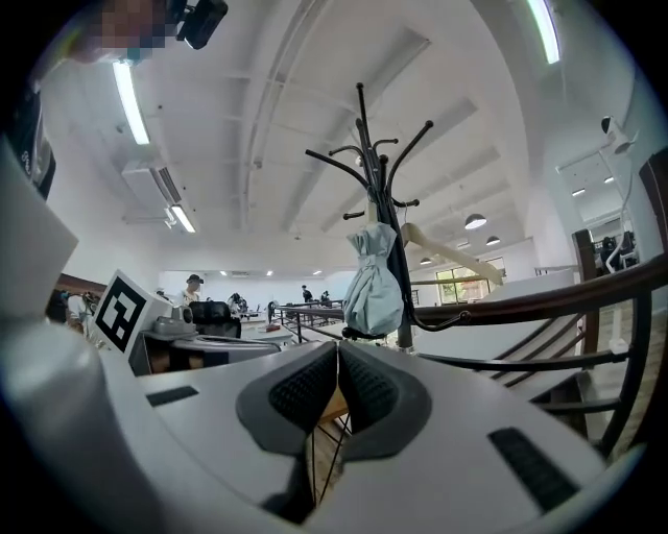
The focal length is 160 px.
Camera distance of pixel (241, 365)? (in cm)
It's 6 cm away.

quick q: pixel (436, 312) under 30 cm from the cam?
Nope

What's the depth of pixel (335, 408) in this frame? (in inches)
I'd estimate 17 in.

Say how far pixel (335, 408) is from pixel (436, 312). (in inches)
About 20 in.

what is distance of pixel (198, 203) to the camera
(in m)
That's 2.71 m.

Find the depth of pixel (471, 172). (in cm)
Around 269 cm.

